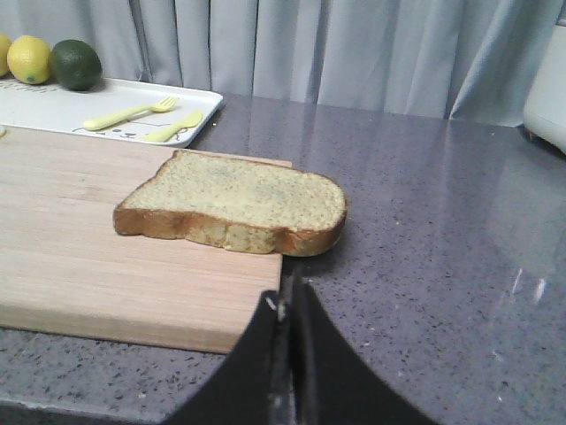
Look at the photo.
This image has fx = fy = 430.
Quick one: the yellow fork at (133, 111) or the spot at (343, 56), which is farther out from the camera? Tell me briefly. I'd go with the spot at (343, 56).
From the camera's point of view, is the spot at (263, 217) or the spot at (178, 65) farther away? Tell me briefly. The spot at (178, 65) is the more distant one.
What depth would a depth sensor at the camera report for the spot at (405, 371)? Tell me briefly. Around 21.6 centimetres.
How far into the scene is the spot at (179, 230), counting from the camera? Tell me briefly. Roughly 27.1 centimetres.
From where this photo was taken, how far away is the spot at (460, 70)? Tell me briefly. About 70.6 centimetres.
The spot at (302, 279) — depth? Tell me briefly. Looks like 27.7 centimetres.
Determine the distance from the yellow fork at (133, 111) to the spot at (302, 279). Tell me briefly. Approximately 35.5 centimetres.
